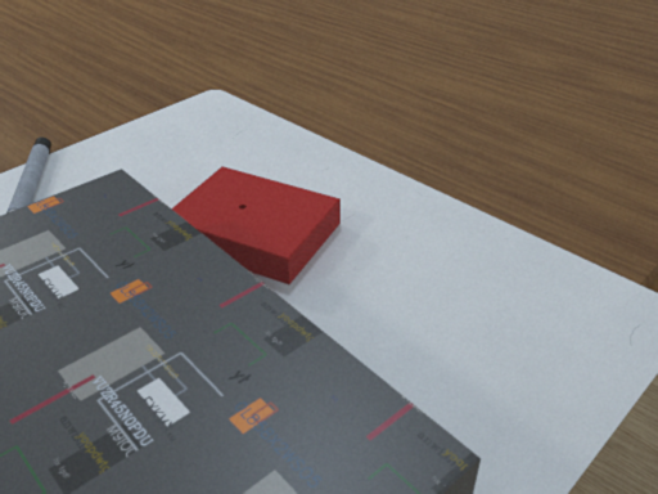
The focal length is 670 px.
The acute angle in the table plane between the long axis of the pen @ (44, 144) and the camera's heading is 8°.
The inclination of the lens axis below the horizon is 38°.
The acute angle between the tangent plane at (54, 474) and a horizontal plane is 0°.
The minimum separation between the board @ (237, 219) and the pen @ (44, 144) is 0.078 meters.
